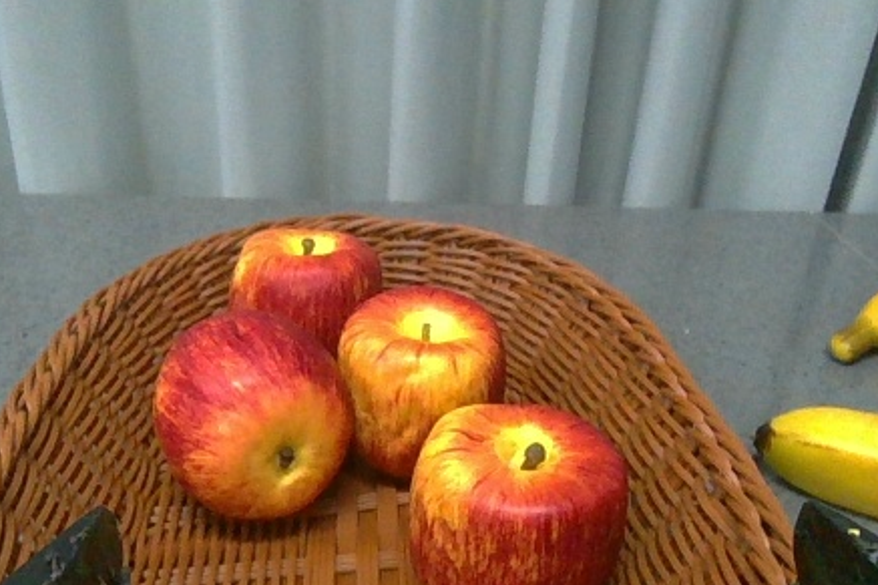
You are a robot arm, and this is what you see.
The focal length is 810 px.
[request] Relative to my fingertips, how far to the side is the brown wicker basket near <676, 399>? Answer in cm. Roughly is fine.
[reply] right: 10 cm
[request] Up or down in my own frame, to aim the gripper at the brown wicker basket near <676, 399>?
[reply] down
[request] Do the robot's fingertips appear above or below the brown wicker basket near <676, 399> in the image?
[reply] below
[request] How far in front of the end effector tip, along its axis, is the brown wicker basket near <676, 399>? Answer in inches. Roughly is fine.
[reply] 6 in
